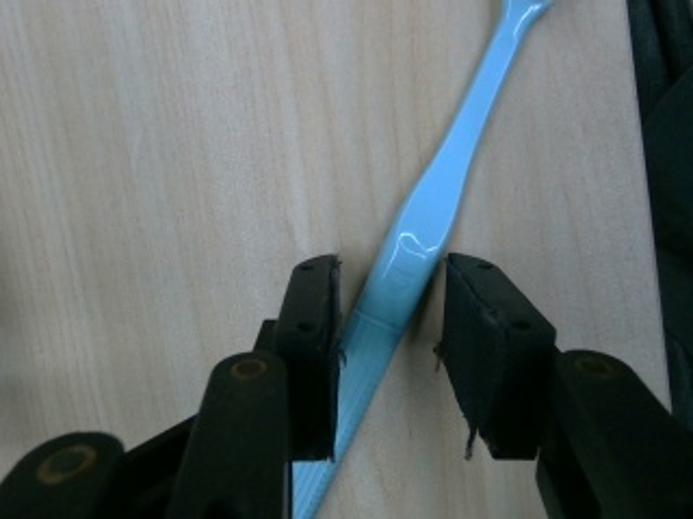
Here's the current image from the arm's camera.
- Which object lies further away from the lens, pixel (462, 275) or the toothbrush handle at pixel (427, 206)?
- The toothbrush handle at pixel (427, 206).
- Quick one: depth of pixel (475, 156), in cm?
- About 10.7 centimetres.
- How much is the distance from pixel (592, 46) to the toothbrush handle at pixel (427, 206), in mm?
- About 50 millimetres.
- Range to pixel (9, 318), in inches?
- About 4.9 inches.
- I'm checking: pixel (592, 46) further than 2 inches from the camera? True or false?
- True.
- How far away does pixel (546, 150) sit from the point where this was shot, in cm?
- About 10.5 centimetres.
